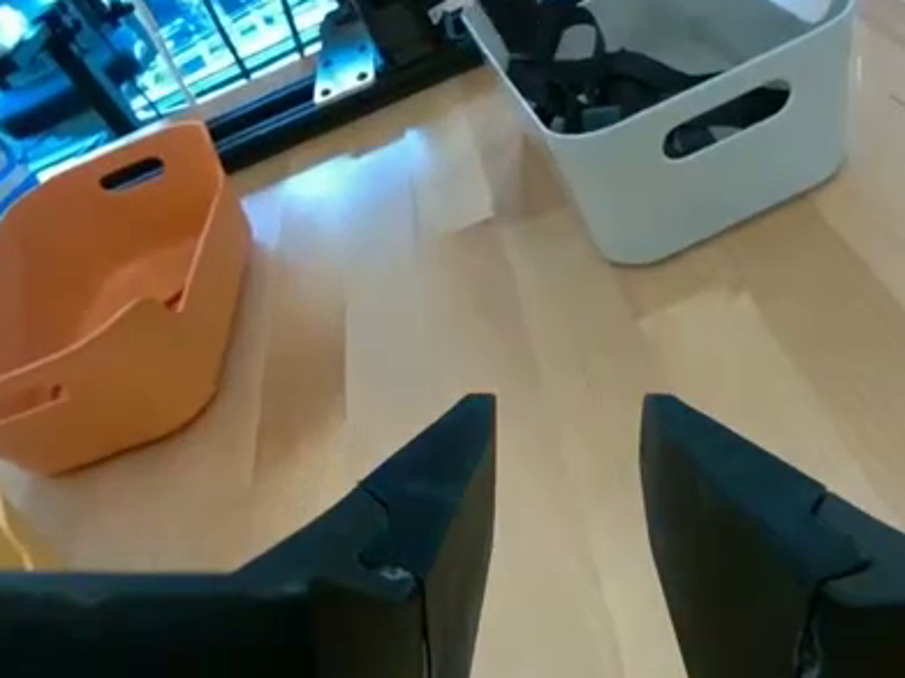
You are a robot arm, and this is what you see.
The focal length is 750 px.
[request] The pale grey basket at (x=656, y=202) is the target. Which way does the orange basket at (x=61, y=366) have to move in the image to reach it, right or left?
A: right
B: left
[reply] A
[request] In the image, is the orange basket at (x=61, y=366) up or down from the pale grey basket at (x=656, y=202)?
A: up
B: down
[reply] B
